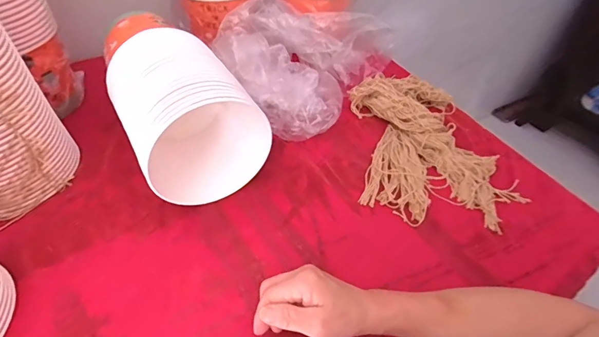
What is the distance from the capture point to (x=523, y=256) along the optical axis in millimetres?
469

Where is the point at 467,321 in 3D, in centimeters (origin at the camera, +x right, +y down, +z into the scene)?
(16.3, 14.9, 35.7)

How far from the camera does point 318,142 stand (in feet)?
1.982

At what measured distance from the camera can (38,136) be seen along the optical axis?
18.39 inches

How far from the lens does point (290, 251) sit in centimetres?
46.3

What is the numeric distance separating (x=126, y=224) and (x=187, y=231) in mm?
84

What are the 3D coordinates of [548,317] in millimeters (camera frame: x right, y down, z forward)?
(239, 143, 352)

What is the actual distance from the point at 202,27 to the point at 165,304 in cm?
51.8

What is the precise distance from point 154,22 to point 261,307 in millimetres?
456

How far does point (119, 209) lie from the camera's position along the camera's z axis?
50.5cm

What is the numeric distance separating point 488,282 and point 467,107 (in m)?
1.836

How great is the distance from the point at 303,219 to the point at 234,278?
0.393ft

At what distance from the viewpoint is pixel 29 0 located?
0.517m

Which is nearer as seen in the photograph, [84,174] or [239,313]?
[239,313]

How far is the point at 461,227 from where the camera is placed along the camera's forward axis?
499 mm

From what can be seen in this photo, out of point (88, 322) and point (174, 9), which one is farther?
point (174, 9)

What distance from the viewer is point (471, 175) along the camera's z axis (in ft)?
1.779

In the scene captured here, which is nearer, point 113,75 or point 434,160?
point 113,75

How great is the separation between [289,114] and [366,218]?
0.668ft

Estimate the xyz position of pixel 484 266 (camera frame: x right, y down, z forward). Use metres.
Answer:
(0.232, 0.123, 0.459)

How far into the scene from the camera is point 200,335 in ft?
1.298

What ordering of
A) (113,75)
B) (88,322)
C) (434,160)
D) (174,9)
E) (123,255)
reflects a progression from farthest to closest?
(174,9), (434,160), (113,75), (123,255), (88,322)

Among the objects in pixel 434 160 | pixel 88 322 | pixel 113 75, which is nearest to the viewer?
pixel 88 322
